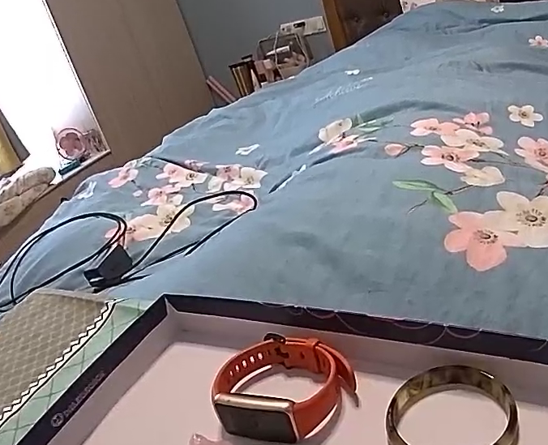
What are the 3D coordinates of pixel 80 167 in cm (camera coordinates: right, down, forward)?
(-95.4, -31.5, 237.9)

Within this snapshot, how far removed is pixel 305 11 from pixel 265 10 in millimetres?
237

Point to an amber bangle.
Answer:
[452, 433]

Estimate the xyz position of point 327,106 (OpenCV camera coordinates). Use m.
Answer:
(0.111, -0.249, 1.035)

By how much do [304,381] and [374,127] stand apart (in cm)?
57.2

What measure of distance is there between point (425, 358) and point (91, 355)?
0.797 ft

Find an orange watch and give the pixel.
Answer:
(278, 392)

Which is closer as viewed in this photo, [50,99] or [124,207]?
[124,207]

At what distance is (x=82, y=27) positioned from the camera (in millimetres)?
2298

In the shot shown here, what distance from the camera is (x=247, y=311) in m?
0.293

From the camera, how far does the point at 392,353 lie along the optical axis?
24.3 cm

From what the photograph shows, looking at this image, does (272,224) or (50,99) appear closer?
(272,224)

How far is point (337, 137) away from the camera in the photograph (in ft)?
2.671

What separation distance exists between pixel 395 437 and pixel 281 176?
2.249ft

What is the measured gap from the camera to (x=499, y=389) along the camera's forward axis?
205mm

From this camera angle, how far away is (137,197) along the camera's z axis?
39.40 inches

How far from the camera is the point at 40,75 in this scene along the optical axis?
94.09 inches

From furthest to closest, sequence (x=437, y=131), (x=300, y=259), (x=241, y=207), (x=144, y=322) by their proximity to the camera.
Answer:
(x=241, y=207) > (x=437, y=131) > (x=300, y=259) > (x=144, y=322)

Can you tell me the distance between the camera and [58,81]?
93.32 inches
